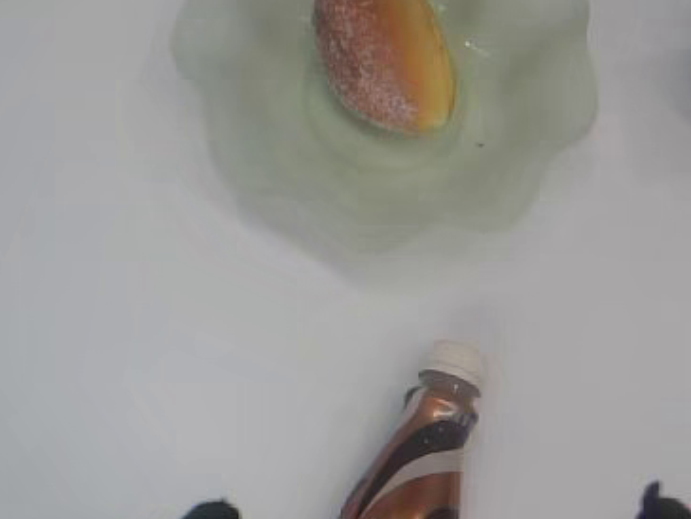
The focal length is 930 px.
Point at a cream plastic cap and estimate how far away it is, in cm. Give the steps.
Pixel: (459, 360)
Edge pixels: (432, 351), (483, 371)
Apparent size = sqrt((483 - 432)^2 + (371 - 351)^2) = 55 px
Physical size: about 2.7 cm
Depth = focal length * physical size / apparent size = 930 * 2.7 / 55 = 45.7 cm
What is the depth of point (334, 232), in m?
0.483
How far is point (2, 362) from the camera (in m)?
0.470
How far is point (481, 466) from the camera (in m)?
0.482
